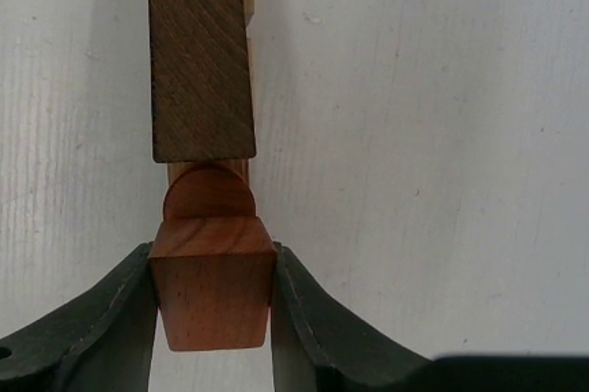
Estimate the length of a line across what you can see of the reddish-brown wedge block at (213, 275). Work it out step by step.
True span ≈ 3.9 cm
Endpoints: (211, 218), (216, 348)
Span in pixels = √((216 − 211)² + (348 − 218)²) = 130 px
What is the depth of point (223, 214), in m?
0.17
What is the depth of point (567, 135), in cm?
24.9
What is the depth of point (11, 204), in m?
0.23
